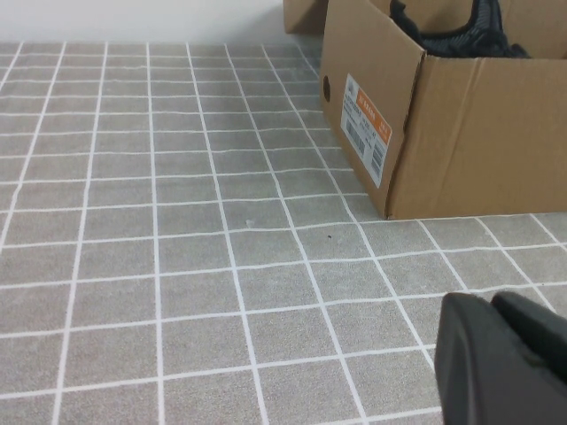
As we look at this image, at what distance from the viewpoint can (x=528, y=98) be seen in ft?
1.169

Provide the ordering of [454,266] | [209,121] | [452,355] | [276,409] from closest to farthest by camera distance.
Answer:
1. [452,355]
2. [276,409]
3. [454,266]
4. [209,121]

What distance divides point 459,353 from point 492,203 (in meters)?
0.344

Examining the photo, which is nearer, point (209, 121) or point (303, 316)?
point (303, 316)

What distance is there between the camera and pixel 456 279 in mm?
351

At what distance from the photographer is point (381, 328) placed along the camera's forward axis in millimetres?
310

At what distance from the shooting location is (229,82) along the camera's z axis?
59.1 cm

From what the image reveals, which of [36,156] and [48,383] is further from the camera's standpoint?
[36,156]

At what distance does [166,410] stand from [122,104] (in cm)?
35.4

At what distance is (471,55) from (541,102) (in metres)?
0.139

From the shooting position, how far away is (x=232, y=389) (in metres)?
0.270

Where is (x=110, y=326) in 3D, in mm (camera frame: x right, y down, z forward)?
(-94, 56, 297)

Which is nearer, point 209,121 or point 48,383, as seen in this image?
point 48,383

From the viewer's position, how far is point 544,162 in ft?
1.300

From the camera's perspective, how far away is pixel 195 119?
51.3 centimetres

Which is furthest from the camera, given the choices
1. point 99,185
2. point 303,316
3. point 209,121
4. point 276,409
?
point 209,121

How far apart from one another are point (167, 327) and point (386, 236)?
0.169 metres

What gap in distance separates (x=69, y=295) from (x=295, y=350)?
13.5cm

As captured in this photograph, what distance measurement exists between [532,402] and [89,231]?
13.01 inches

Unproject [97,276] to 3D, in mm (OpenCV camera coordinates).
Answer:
(-112, 32, 328)

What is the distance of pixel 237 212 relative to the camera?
0.395 meters

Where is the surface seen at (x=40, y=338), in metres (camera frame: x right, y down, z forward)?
(-0.127, 0.060, 0.287)

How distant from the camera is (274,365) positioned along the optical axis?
0.283m
